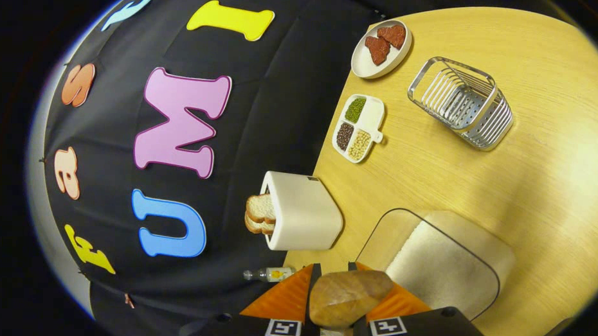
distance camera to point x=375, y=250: 335 mm
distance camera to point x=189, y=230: 666 mm
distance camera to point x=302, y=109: 667 mm
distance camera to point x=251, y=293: 858 mm
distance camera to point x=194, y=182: 628 mm
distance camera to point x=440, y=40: 253 mm
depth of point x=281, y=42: 576 mm
